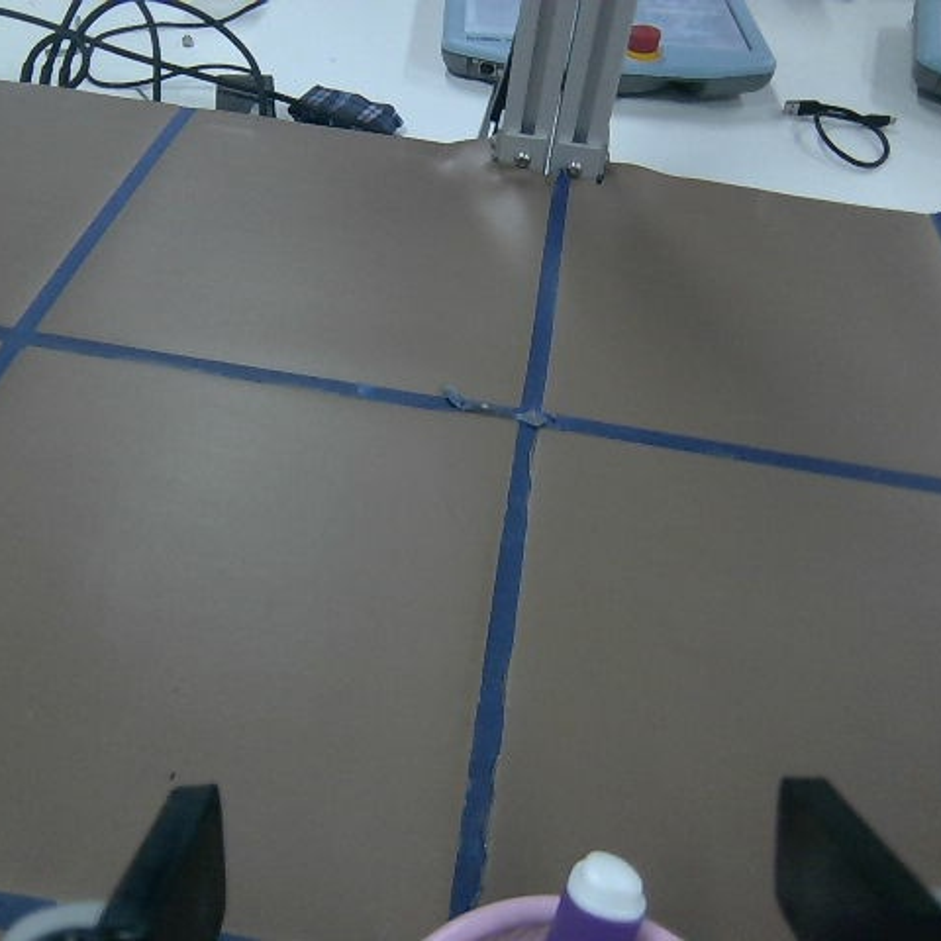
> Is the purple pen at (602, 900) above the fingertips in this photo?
No.
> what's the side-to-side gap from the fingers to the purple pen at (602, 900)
Right: 2.1 cm.
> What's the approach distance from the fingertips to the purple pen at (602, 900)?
0.9 cm.
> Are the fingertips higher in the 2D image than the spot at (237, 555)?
No.
